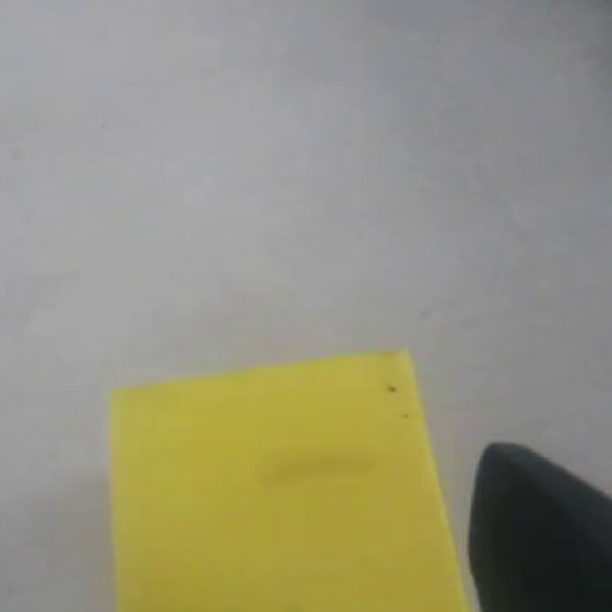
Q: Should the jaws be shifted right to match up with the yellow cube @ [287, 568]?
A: Yes
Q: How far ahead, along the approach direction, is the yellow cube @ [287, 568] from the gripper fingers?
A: Roughly 2 cm
